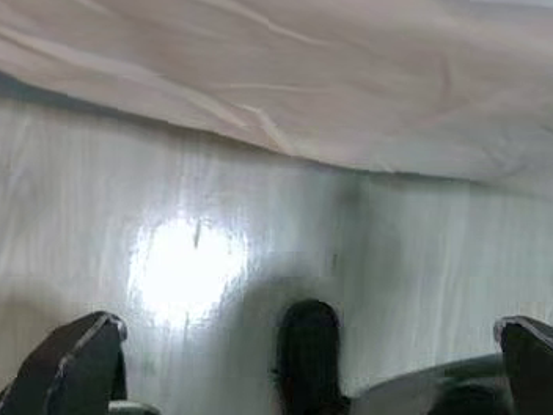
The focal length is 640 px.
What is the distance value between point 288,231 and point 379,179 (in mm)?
105

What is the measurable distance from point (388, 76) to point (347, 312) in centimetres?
38.4

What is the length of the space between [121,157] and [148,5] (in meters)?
0.330

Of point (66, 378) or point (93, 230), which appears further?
point (93, 230)

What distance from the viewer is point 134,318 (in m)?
0.600

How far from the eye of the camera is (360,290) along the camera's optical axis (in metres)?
0.660

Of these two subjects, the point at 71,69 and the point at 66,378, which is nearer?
the point at 66,378

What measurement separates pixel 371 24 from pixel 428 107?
8.9 centimetres

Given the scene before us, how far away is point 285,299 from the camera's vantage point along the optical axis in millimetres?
641

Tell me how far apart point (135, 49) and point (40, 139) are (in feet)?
0.967

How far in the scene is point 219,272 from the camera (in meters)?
0.618

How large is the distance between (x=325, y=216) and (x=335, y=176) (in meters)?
0.042

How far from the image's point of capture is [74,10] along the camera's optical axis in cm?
27.1

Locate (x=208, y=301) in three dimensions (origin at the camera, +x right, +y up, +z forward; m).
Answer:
(-0.067, -0.091, 0.619)

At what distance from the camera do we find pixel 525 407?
0.102m

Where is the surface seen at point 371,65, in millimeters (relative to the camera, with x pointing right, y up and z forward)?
(44, 66, 304)

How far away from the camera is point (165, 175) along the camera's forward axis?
1.948ft

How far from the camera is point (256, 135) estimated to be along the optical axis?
410mm

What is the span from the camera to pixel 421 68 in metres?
0.303

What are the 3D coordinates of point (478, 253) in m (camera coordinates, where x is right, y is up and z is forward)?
(0.217, -0.051, 0.691)

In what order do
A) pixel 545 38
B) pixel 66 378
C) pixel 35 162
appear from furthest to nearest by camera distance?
1. pixel 35 162
2. pixel 545 38
3. pixel 66 378

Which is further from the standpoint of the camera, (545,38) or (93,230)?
(93,230)

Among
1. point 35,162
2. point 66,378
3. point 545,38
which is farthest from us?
point 35,162
